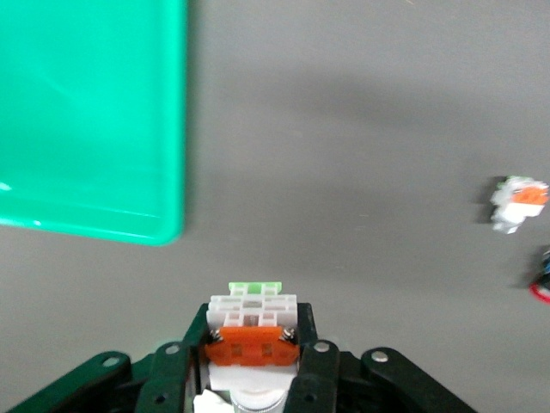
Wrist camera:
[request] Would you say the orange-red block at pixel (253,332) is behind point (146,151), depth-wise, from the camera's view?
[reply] No.
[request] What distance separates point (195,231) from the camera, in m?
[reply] 0.425
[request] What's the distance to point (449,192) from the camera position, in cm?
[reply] 38.5
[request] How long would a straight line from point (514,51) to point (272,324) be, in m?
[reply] 0.339
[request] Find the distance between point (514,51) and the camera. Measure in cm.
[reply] 30.3
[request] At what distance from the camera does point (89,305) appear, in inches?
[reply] 20.0
